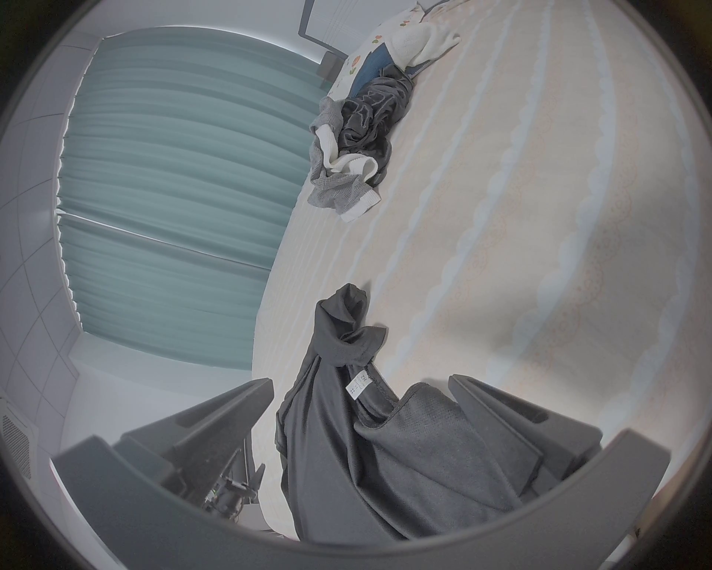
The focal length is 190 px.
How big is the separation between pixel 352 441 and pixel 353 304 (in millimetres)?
161

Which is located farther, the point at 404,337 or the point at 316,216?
the point at 316,216

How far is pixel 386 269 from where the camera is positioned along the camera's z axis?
23.2cm

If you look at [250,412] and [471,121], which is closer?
[250,412]

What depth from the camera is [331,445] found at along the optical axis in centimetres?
21.7

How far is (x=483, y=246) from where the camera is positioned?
134mm

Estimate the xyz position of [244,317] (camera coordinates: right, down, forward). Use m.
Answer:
(-1.196, 0.352, 1.890)

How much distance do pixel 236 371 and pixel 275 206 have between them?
224.2 centimetres

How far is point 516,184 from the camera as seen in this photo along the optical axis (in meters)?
0.11

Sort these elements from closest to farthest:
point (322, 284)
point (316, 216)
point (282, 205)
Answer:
point (322, 284) < point (316, 216) < point (282, 205)

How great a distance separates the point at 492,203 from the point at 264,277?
1858mm

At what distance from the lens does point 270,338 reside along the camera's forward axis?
0.77 m

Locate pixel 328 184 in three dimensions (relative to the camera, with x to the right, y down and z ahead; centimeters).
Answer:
(-4.4, -16.6, 29.4)

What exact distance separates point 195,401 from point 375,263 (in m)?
2.75

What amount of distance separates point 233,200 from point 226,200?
0.195 ft

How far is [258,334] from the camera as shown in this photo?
1194 millimetres

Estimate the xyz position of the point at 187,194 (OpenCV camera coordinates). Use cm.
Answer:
(-128.0, -68.9, 108.6)

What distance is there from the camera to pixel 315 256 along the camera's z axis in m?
0.48

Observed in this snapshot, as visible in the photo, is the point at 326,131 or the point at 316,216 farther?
the point at 316,216

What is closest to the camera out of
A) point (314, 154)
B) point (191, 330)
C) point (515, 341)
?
point (515, 341)

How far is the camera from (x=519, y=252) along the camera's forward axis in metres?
0.11

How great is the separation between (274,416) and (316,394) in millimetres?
365

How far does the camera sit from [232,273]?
5.178 ft
